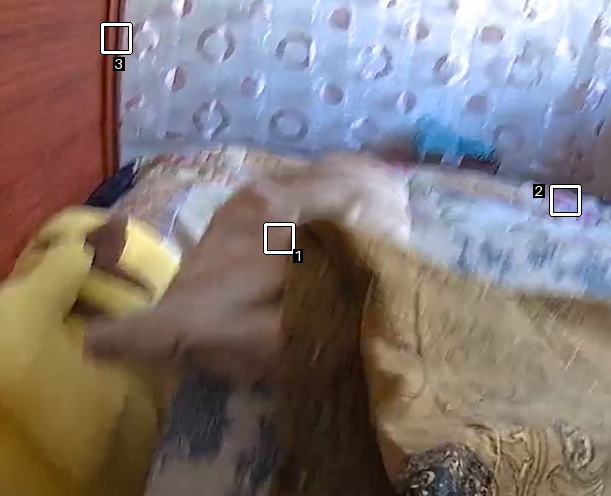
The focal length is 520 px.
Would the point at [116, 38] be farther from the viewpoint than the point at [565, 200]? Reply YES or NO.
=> NO.
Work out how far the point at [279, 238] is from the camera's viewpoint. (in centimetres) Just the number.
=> 34.7
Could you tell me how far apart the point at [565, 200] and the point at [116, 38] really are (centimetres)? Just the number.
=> 129.4
